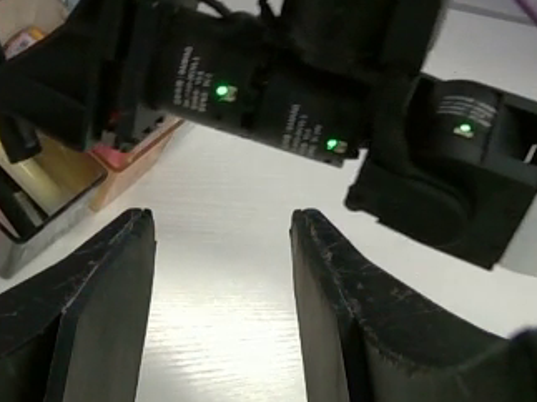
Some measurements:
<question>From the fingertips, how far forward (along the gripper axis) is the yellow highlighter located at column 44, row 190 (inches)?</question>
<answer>It's 7.1 inches.</answer>
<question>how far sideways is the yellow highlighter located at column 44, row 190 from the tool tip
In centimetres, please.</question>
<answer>13.3 centimetres to the left.</answer>
